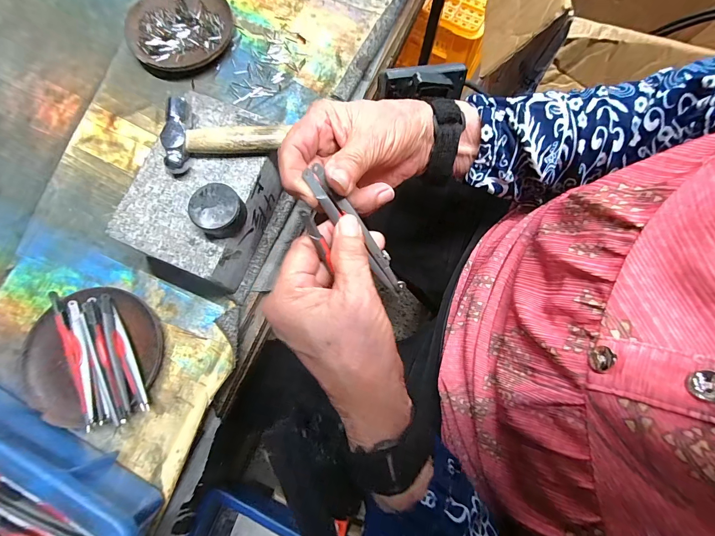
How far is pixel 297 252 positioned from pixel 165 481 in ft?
0.769

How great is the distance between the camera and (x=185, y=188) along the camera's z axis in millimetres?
267

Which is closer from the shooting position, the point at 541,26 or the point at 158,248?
the point at 158,248

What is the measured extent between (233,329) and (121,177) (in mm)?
203

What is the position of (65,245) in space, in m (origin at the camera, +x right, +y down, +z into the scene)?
(-0.283, -0.022, 0.316)

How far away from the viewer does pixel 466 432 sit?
0.257 m

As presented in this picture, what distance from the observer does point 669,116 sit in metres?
0.226

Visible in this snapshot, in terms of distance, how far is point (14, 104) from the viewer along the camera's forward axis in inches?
13.81

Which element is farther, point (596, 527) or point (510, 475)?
point (510, 475)

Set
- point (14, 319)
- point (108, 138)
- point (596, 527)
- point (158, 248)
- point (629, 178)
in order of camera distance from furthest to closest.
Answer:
1. point (108, 138)
2. point (14, 319)
3. point (158, 248)
4. point (629, 178)
5. point (596, 527)

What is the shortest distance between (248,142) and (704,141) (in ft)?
0.925

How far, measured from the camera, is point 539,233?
0.775ft

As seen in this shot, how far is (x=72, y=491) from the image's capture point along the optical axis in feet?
0.676

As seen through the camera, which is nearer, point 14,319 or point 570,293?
point 570,293

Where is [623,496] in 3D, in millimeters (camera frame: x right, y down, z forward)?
(108, 93, 133)

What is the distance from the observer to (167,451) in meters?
0.275

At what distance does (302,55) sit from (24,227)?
33.6 cm

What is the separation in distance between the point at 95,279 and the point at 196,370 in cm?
13.2

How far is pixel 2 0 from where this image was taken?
0.387 meters

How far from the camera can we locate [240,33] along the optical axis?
0.374 meters

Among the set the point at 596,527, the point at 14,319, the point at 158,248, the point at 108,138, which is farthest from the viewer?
the point at 108,138

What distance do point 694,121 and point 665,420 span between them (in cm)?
19.8

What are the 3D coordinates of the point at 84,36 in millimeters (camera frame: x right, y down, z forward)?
(-315, -267, 376)
